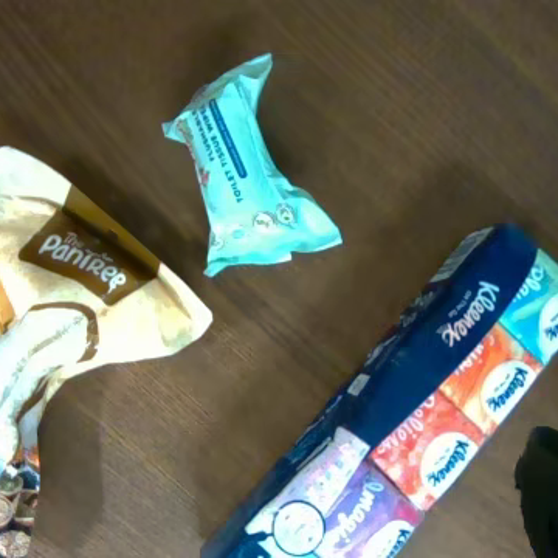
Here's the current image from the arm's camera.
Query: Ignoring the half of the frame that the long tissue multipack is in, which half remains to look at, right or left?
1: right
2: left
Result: 2
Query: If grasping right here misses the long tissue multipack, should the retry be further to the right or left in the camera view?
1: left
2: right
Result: 2
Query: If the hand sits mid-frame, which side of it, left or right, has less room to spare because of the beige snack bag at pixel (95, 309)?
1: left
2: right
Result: 1
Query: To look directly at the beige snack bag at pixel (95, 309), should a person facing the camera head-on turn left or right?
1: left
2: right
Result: 2
